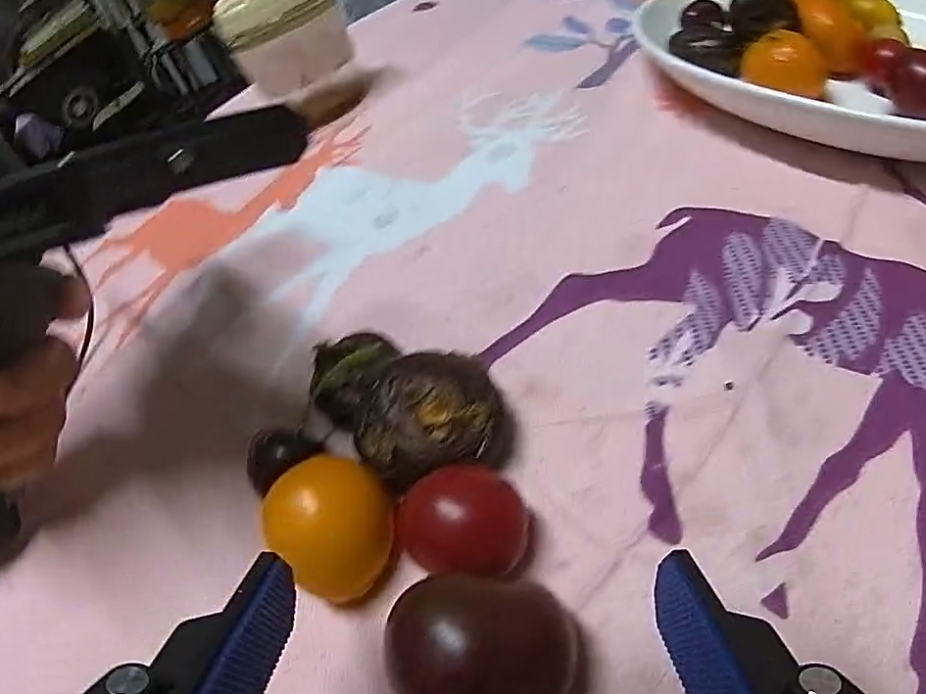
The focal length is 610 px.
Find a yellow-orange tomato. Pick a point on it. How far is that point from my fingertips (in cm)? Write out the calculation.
Where the fingertips would meet: pixel (482, 571), depth ≈ 12.9 cm
Yellow-orange tomato: pixel (325, 528), depth ≈ 14.3 cm
Forward = object depth - fingertip depth = 14.3 - 12.9 = 1.4 cm
Right of the fingertips ≈ -3.8 cm
Down from the fingertips ≈ -0.6 cm
Straight-line distance = √(forward² + right² + down²) = √(1.4² + (-3.8)² + (-0.6)²) = 4.1 cm
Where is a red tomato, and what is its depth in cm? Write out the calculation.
Position in the image: (464, 521)
Edge pixels: (397, 522), (533, 522)
Size in pixels = 533 - 397 = 136 px
Real size ≈ 3.4 cm
Distance from the camera = focal length · real size / size in pixels = 610 · 3.4 / 136 = 15.2 cm
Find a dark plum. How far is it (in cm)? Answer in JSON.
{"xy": [481, 664], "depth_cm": 10.7}
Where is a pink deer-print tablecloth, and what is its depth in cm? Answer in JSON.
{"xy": [816, 571], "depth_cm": 12.8}
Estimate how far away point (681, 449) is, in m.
0.16
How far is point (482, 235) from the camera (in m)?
0.24
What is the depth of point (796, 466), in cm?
14.6
